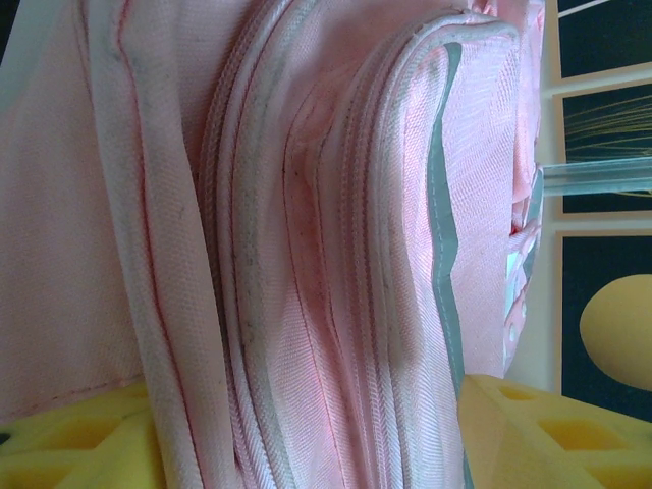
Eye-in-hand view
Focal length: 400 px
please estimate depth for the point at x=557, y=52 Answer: 17.4 inches
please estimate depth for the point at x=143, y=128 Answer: 2.7 inches
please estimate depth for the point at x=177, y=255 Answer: 2.8 inches
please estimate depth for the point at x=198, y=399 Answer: 2.8 inches
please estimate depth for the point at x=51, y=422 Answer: 2.7 inches
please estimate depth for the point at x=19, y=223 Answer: 3.6 inches
